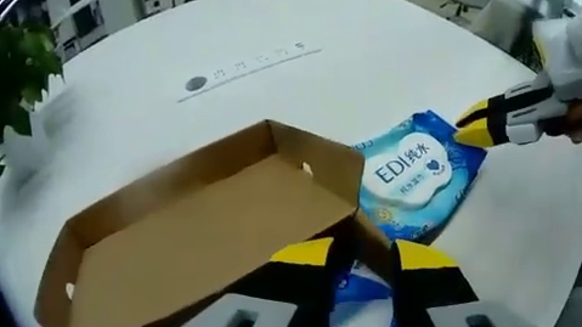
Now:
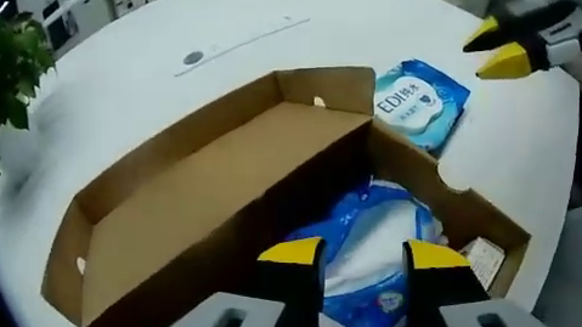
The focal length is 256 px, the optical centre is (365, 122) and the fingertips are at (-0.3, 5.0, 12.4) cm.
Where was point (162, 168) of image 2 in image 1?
[152, 209]
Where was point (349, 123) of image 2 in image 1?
[329, 212]
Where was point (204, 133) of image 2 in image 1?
[192, 180]
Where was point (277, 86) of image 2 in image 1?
[270, 136]
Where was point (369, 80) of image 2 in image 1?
[355, 164]
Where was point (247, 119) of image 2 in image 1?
[238, 169]
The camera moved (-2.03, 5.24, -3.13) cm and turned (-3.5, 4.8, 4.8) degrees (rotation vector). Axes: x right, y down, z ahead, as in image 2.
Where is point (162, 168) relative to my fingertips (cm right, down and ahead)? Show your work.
In image 1: (152, 209)
Lens distortion: too large to triangulate
Depth ≈ 20.3 cm
Right of the camera ≈ -21.3 cm
Down from the camera ≈ 4.8 cm
From the fingertips = (right, down, depth) − fingertips = (-21.3, 4.8, 20.3) − (-0.3, 5.0, 12.4) = (-21.0, -0.2, 7.9) cm
Between the fingers? no
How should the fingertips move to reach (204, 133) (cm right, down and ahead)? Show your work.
In image 1: (192, 180)
Lens distortion: too large to triangulate
Depth ≈ 23.7 cm
Right of the camera ≈ -17.4 cm
Down from the camera ≈ 1.1 cm
From the fingertips = (right, down, depth) − fingertips = (-17.4, 1.1, 23.7) − (-0.3, 5.0, 12.4) = (-17.1, -3.9, 11.3) cm
Between the fingers? no
